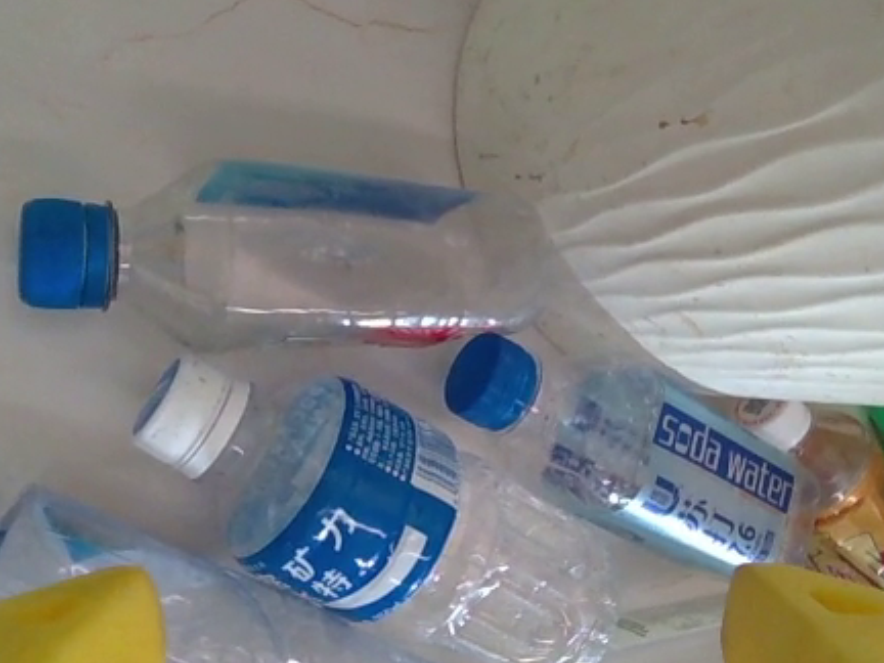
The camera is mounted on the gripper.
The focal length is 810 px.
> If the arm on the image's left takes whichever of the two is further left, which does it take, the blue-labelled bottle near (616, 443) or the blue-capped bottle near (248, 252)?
the blue-capped bottle
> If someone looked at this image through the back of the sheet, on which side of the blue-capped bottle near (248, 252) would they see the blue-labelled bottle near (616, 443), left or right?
left
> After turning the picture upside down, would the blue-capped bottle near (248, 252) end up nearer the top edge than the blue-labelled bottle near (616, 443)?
no
